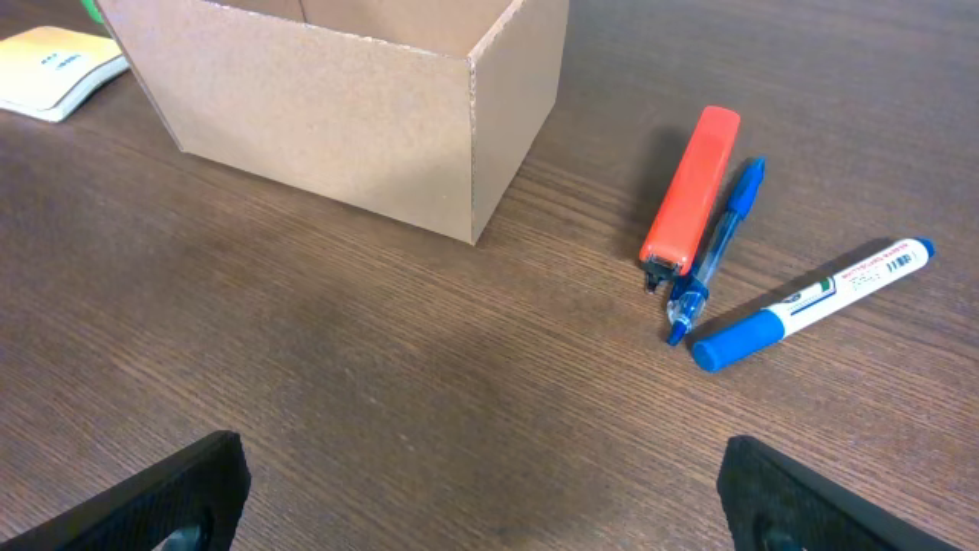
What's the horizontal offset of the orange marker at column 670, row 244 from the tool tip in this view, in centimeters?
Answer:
right: 8.2
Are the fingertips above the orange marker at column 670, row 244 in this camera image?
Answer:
no
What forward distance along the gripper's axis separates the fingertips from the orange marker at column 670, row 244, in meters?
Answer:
0.136
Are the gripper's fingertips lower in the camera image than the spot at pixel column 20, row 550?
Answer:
no
